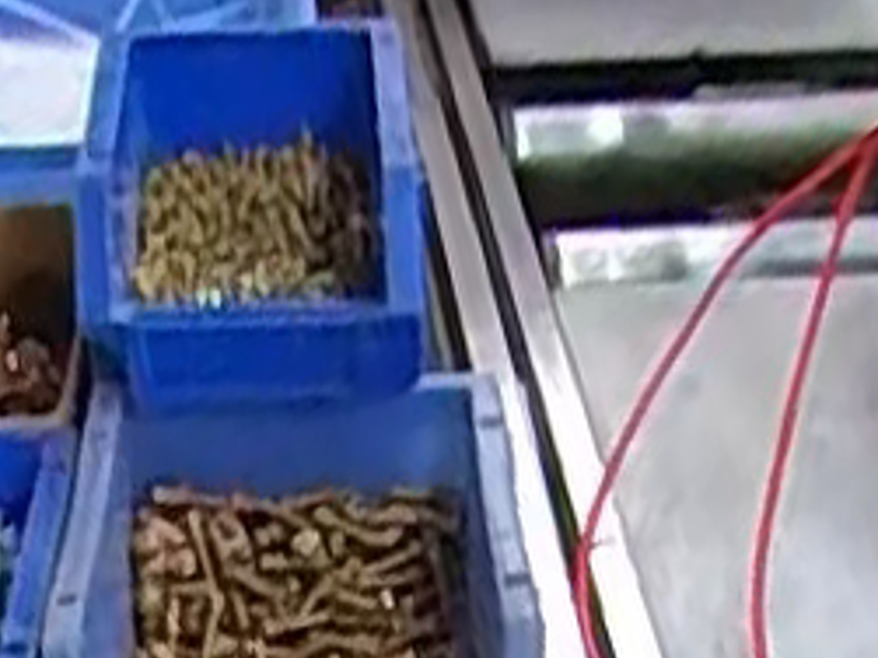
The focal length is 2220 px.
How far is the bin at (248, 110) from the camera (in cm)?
69.5
